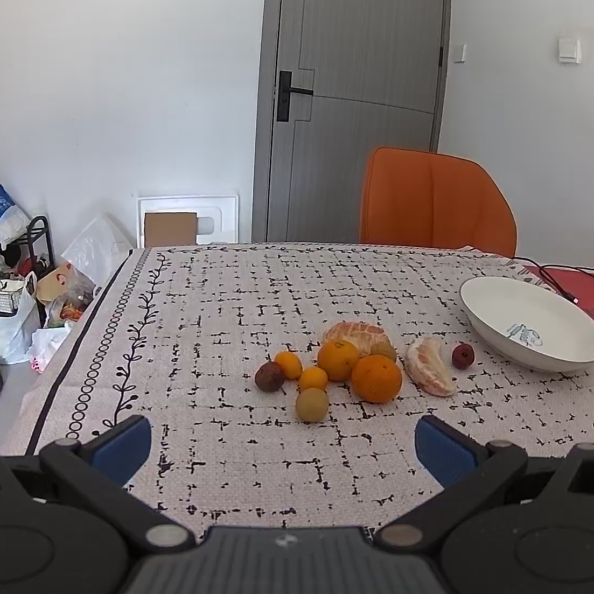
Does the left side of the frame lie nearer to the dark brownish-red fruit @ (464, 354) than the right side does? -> no
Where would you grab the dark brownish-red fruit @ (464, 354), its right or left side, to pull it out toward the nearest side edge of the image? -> right
